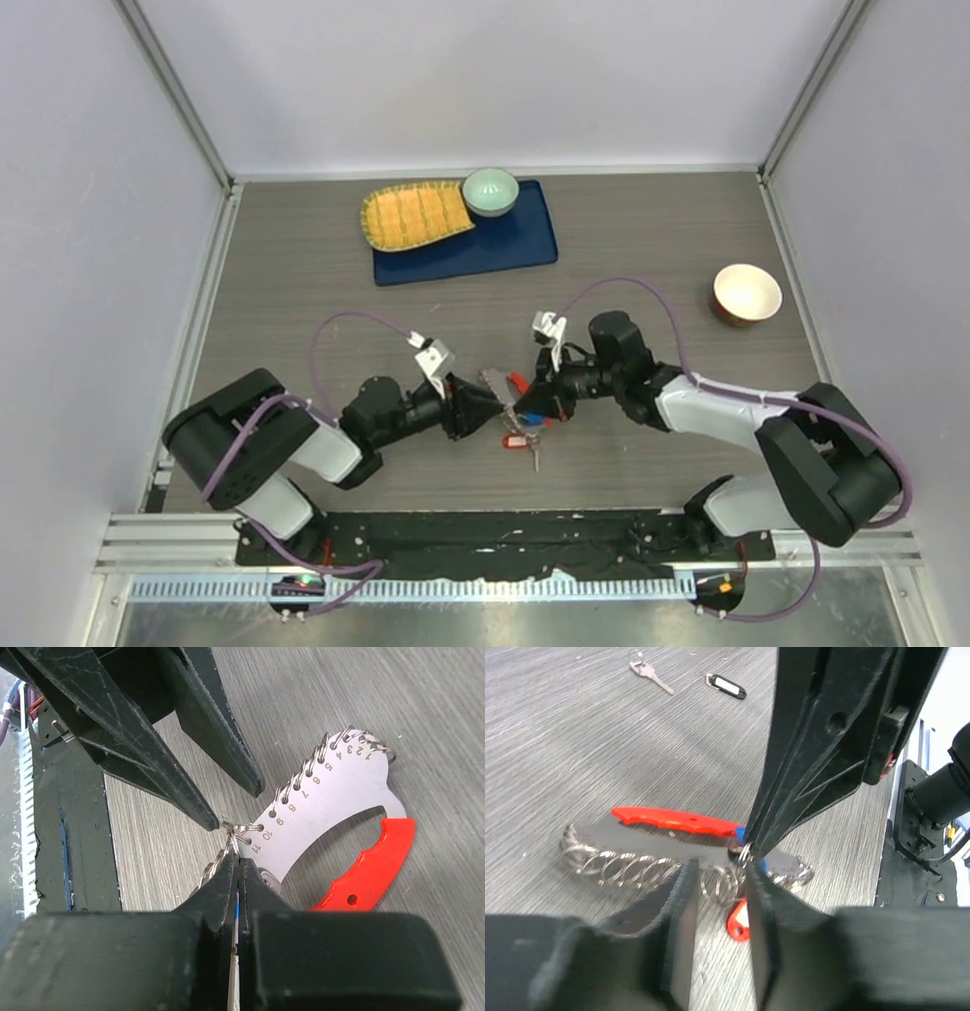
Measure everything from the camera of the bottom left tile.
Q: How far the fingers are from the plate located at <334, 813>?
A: About 6.3 centimetres.
